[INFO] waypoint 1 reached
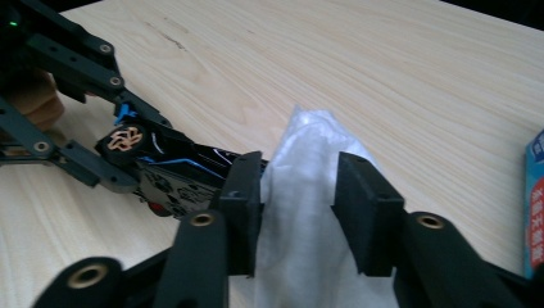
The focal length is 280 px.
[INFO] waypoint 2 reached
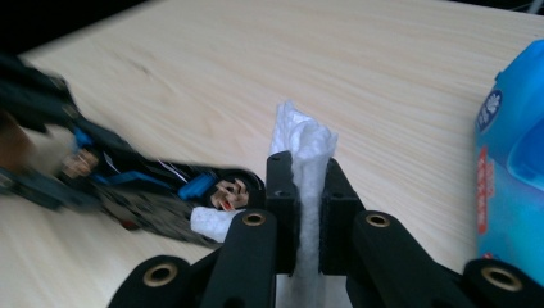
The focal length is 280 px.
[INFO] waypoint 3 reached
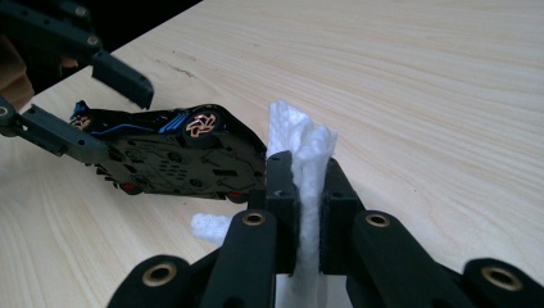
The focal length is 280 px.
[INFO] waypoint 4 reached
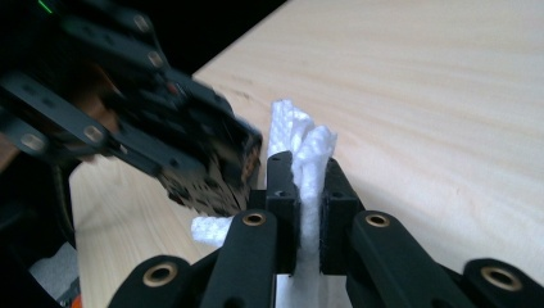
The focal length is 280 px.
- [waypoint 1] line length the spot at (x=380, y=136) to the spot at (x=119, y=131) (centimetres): 18.6
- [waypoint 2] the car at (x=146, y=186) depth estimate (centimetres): 15.0
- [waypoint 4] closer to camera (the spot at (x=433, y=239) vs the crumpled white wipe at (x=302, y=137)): crumpled white wipe at (x=302, y=137)
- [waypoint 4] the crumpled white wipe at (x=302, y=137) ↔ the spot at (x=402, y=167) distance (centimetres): 12.7
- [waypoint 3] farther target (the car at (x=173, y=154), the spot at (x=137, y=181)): spot at (x=137, y=181)
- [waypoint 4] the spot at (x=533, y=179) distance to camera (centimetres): 15.8
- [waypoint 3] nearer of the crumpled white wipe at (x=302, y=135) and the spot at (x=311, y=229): spot at (x=311, y=229)
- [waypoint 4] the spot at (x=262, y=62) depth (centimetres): 42.2
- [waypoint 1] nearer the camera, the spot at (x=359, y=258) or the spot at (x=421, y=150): spot at (x=359, y=258)
